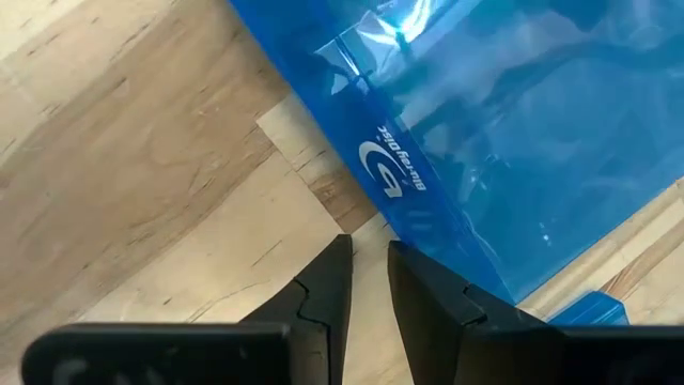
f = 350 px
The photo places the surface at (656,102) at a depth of 4.5 inches.
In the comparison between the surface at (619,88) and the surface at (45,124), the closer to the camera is the surface at (45,124).
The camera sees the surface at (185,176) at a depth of 3.5 inches.
